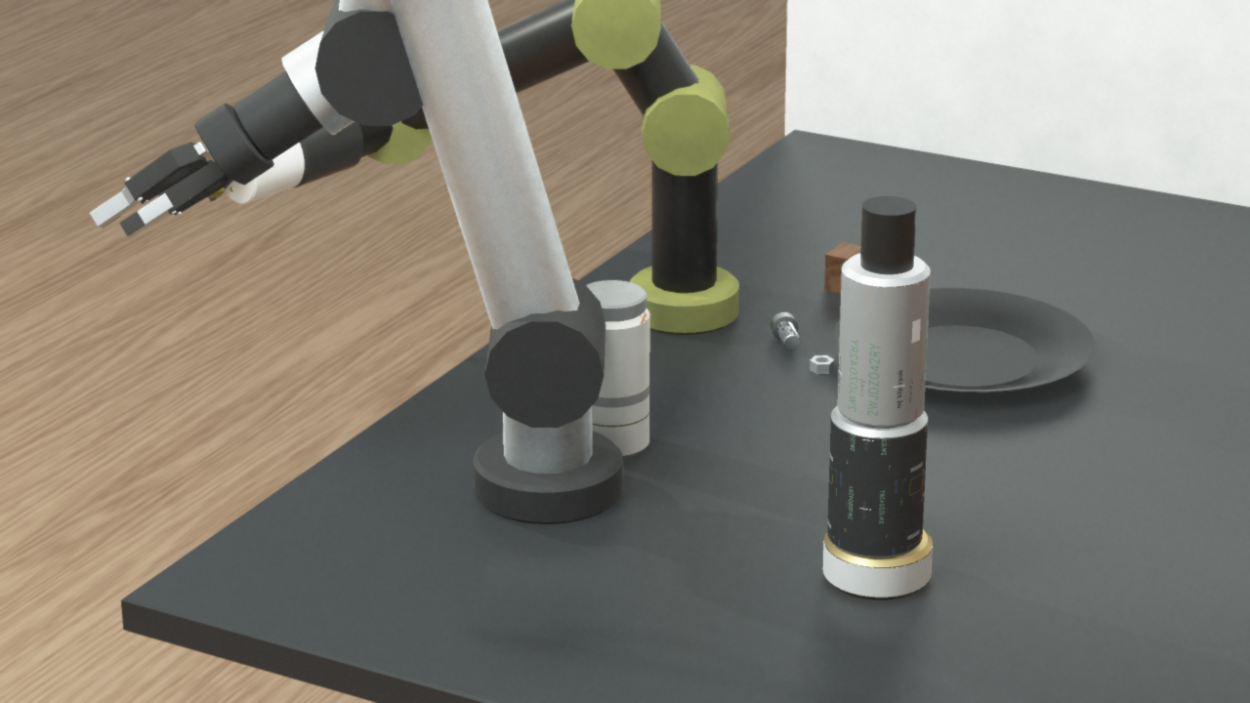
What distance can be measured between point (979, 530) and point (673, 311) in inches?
18.34

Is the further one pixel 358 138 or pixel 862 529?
pixel 358 138

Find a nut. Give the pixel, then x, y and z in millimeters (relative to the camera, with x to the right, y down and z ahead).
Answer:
(821, 364), at (180, 12, 2563)

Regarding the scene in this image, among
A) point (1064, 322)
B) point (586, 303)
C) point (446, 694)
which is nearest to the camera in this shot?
point (446, 694)

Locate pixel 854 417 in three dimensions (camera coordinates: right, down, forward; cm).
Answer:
(17.3, 5.0, 212.6)

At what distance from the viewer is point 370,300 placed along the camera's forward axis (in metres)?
4.582

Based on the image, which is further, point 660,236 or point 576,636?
point 660,236

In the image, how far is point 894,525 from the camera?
7.059 feet

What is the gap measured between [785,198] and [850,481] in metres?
0.877

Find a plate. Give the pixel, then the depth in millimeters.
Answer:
(999, 341), 2625 millimeters

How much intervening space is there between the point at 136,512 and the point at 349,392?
474mm

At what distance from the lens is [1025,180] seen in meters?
3.031

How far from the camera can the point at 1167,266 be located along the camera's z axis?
280.5cm

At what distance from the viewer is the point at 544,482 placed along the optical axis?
7.508ft

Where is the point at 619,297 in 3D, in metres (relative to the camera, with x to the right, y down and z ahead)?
(-0.005, -0.046, 2.363)

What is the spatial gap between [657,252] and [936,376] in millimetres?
294

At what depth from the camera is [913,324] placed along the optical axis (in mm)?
2093

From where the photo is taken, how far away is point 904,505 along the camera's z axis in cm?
214.9

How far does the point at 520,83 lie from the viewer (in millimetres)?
2654
